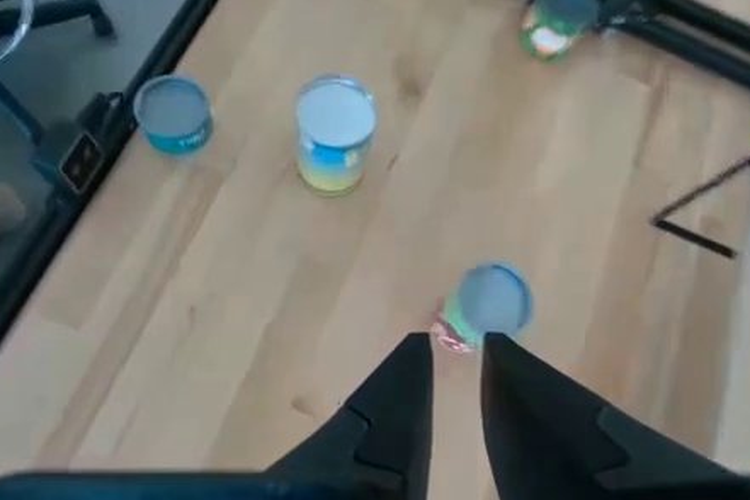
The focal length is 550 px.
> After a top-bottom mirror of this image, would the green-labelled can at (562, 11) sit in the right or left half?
right
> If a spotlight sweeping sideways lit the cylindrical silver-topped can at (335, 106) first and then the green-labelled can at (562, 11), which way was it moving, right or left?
right
